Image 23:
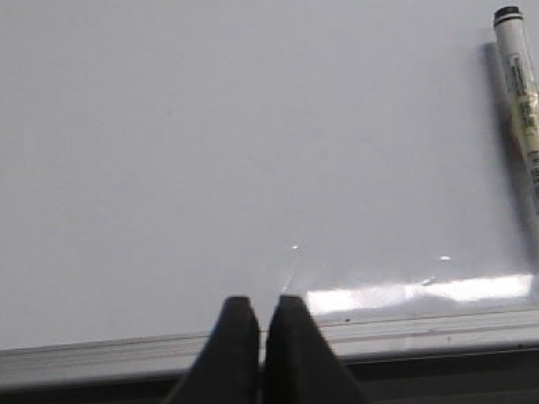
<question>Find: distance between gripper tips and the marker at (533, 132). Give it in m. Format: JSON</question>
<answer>{"value_m": 0.261}</answer>
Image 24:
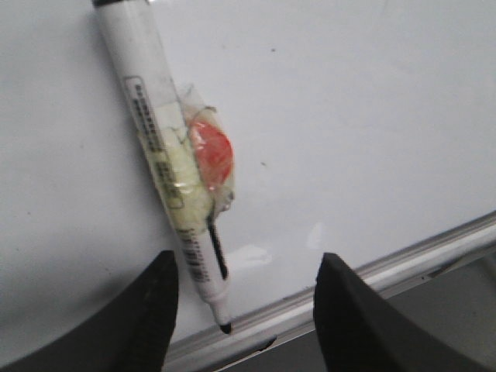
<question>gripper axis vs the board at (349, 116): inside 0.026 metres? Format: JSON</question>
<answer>{"value": false}</answer>
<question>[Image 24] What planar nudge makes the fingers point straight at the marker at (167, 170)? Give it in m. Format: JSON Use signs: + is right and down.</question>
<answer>{"right_m": -0.026, "down_m": -0.028}</answer>
